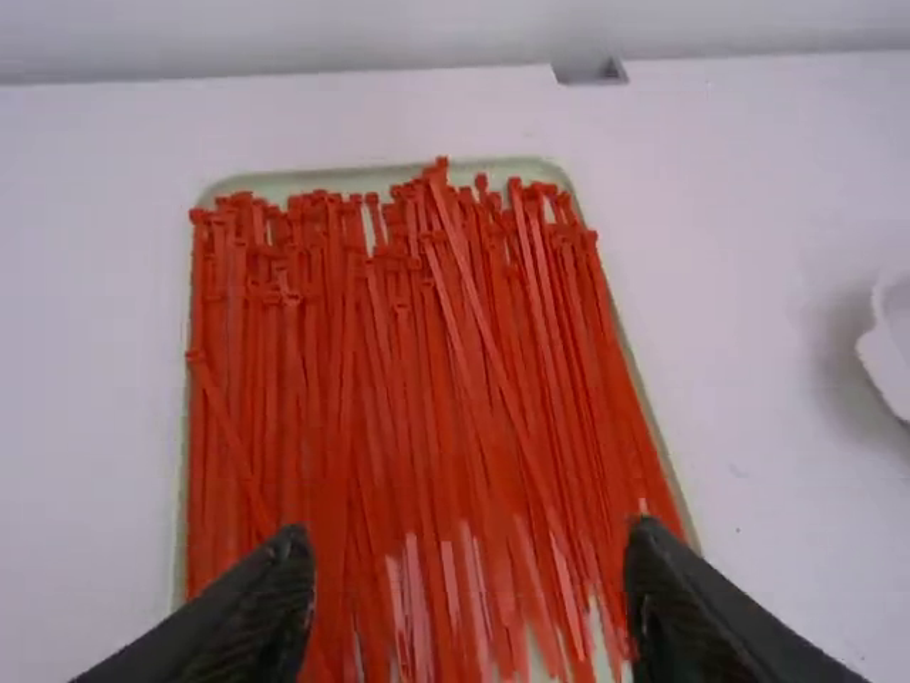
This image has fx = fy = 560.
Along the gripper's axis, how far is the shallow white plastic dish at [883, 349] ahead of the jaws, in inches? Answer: 8.7in
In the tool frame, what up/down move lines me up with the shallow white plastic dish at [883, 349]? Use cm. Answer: Down 7.2cm
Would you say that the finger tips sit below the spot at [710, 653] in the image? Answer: No
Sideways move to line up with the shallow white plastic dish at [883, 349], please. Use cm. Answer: Right 24.5cm
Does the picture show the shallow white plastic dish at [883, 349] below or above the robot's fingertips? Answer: Above
